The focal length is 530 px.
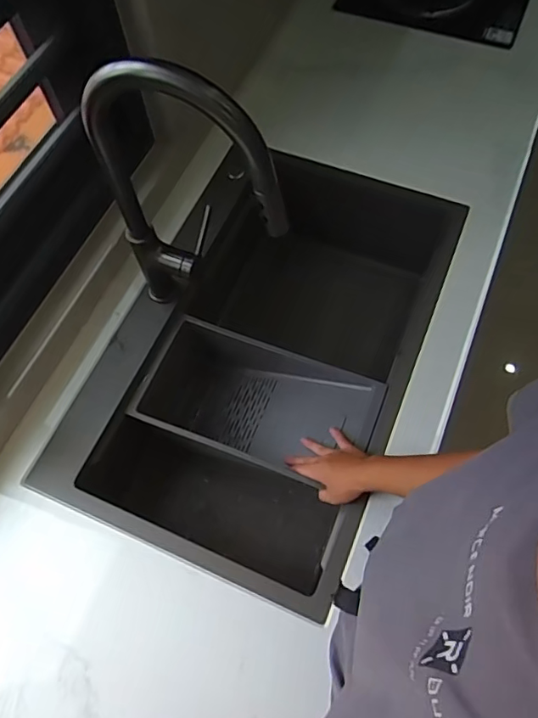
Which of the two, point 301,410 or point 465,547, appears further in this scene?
point 301,410

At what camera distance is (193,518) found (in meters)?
0.98

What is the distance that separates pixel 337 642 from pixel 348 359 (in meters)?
0.67

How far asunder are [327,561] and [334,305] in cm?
56.3

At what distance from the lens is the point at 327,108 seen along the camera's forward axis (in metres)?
1.45

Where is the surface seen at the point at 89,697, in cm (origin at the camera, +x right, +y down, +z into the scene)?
(-22.3, 42.1, 65.8)

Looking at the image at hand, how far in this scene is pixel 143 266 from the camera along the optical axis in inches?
32.12

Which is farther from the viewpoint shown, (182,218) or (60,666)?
(182,218)

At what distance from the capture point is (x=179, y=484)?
98.6cm

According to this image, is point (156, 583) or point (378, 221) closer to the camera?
point (156, 583)

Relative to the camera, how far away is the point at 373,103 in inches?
57.01

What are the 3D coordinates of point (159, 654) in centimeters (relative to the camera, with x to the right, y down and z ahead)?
(-14.0, 37.9, 67.7)

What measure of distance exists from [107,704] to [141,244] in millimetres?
608

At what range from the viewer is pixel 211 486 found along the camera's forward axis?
0.99 meters

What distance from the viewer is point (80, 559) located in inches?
28.92

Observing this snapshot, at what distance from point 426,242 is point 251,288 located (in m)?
0.36

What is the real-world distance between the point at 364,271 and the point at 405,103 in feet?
2.08

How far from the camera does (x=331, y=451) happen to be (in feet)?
2.65

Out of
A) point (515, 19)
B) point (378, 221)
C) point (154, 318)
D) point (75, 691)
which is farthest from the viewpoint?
point (515, 19)

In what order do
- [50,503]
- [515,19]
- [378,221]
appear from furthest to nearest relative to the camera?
[515,19] > [378,221] > [50,503]

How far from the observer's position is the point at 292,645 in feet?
2.24

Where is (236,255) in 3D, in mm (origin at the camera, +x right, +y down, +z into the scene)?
(-65, -208, 1058)

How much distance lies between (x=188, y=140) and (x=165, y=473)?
0.62 m
